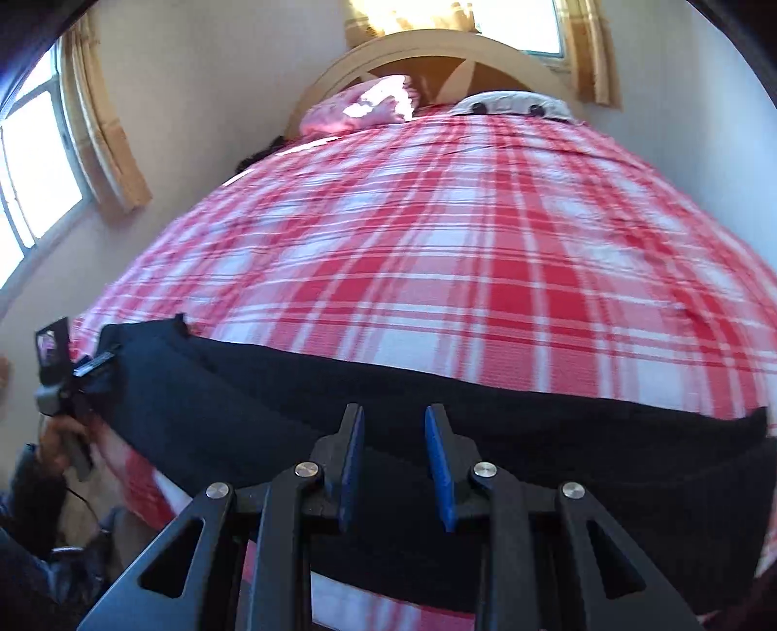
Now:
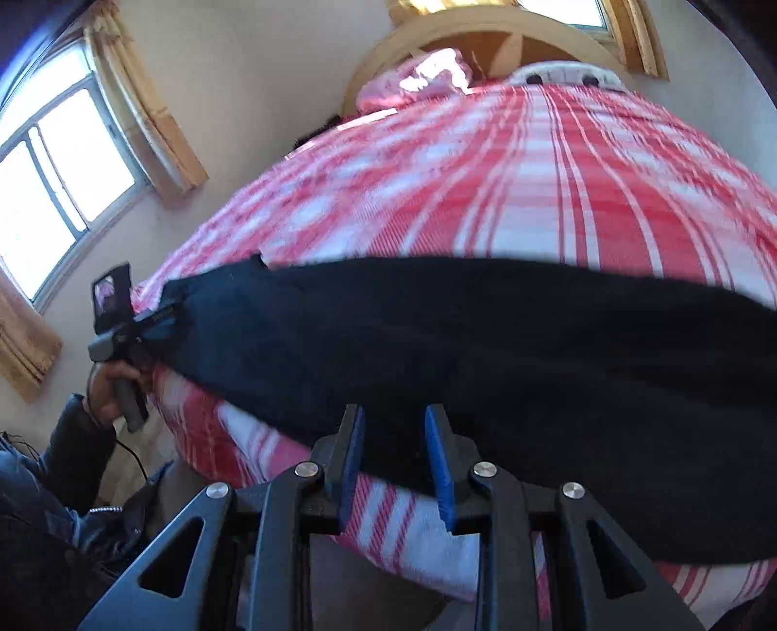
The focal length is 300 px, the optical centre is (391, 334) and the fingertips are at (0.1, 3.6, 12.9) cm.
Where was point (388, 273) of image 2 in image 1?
[283, 365]
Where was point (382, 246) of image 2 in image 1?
[286, 325]
